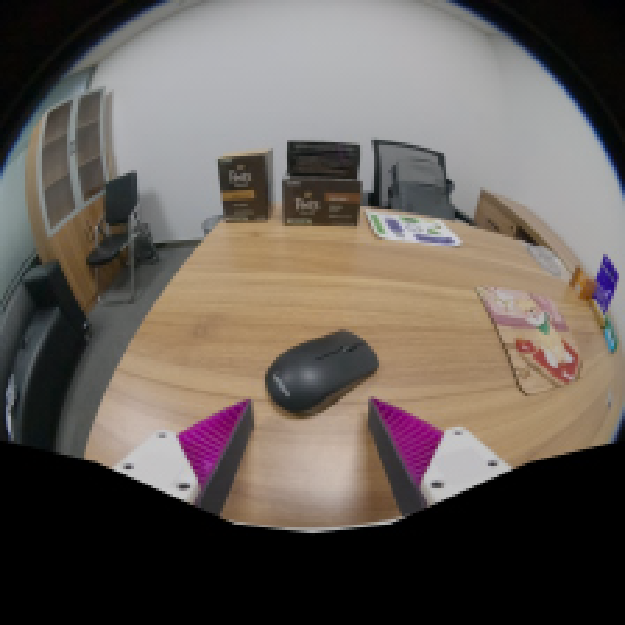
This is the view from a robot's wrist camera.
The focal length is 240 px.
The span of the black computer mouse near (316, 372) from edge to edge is 0.056 metres.
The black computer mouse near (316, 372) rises 0.032 metres from the table.
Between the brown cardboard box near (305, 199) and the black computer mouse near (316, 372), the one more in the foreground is the black computer mouse.
